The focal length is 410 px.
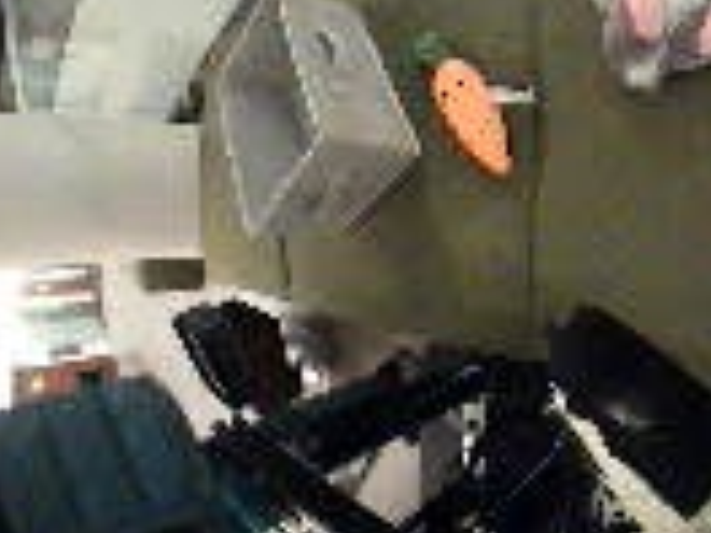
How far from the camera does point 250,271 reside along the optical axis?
1.04m

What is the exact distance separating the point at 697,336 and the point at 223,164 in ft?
3.76

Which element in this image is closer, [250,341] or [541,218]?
[541,218]

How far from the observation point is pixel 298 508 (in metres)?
0.37

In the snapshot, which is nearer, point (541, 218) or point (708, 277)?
point (708, 277)

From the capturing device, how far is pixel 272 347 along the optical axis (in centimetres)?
143.0

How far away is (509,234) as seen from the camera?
46.7 centimetres

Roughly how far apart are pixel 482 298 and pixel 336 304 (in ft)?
1.05

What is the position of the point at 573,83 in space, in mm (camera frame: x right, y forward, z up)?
(233, 385, 210)

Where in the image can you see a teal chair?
(61, 503)

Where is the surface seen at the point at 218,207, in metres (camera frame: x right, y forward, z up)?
(-0.399, 1.176, 0.169)

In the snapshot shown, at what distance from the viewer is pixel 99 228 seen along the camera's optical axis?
4.343ft

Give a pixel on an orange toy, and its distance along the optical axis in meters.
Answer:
[471, 115], 0.429 meters

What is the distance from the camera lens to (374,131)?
50.5 cm

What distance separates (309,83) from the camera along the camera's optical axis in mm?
478

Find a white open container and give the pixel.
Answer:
(309, 99)

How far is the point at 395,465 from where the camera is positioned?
134.5 centimetres

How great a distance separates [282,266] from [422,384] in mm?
463

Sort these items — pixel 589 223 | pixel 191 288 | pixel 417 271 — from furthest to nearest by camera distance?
pixel 191 288
pixel 417 271
pixel 589 223

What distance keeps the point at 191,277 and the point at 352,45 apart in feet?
7.18
